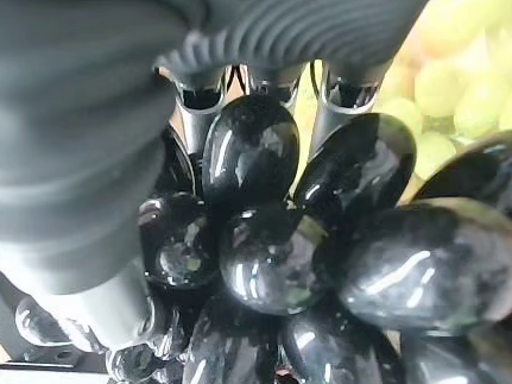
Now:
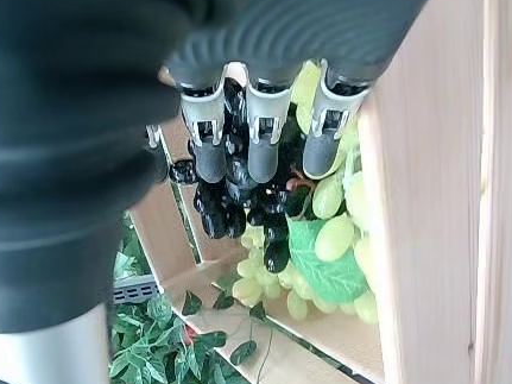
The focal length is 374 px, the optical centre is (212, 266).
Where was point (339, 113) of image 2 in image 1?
moved
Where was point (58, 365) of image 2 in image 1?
moved
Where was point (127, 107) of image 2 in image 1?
on the gripper
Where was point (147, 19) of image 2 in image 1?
on the gripper
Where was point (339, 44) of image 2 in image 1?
on the gripper
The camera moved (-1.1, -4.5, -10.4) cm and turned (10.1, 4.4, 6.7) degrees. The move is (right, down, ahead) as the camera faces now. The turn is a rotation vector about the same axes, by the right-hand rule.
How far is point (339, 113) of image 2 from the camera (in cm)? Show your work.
In image 1: it moved, so can't triangulate
Estimated depth ≈ 11.9 cm
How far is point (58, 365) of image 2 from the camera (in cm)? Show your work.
In image 1: it moved, so can't triangulate
Estimated depth ≈ 6.8 cm
